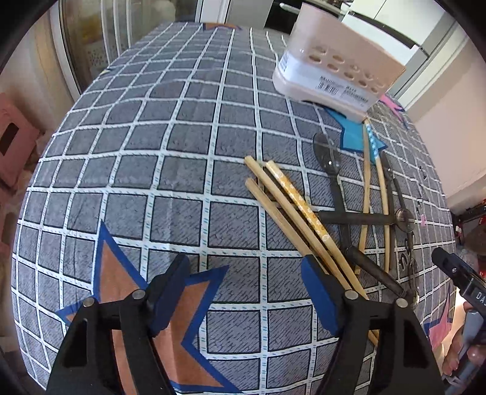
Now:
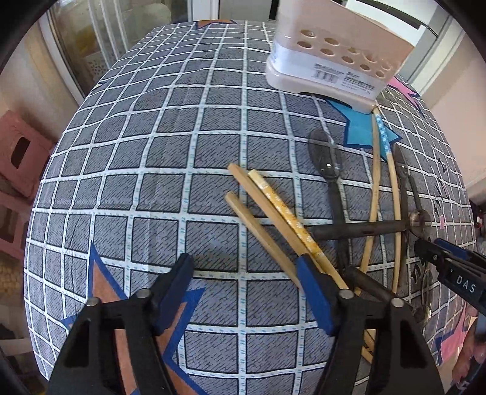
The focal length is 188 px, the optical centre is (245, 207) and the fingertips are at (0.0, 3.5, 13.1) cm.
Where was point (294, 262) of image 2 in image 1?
[305, 242]
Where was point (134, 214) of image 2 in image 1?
[155, 192]
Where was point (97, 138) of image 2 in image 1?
[110, 120]
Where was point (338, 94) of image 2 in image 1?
[335, 105]
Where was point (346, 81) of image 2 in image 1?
[345, 94]
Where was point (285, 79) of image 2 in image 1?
[293, 87]
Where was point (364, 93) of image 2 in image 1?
[358, 105]
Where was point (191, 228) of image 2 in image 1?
[215, 208]
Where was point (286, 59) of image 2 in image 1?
[296, 70]
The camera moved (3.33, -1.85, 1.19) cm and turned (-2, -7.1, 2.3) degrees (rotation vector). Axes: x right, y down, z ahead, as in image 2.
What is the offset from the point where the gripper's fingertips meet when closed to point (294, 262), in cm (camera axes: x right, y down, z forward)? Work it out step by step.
Match in image 1: (305, 242)
Lens distortion: small
With the camera's turn undone = (305, 242) rotated by (2, 7.1, -2.3) degrees = (333, 234)
Disparity in x = 333 - 294 = 39 px
Pixels from centre = 333 - 245 = 88 px
Depth = (focal length × move right - pixels from centre × move ahead) / disparity = (188 × 3.33 - 88 × 1.19) / 39 = (626.04 - 104.72) / 39 = 521.32 / 39 = 13.4 cm
Right of the camera ≈ 3.7 cm
Down from the camera ≈ 4.1 cm
Offset = (right, down, depth) - fingertips = (3.7, 4.1, 13.4) - (0.0, 3.5, 13.1) = (3.7, 0.6, 0.3) cm
Between the fingers? maybe
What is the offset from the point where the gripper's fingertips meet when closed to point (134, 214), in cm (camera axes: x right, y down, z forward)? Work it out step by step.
Match in image 1: (155, 192)
Lens distortion: too large to triangulate
Estimated depth ≈ 12.9 cm
Right of the camera ≈ -8.7 cm
Down from the camera ≈ 0.5 cm
Offset = (right, down, depth) - fingertips = (-8.7, 0.5, 12.9) - (0.0, 3.5, 13.1) = (-8.7, -3.0, -0.2) cm
Between the fingers? no
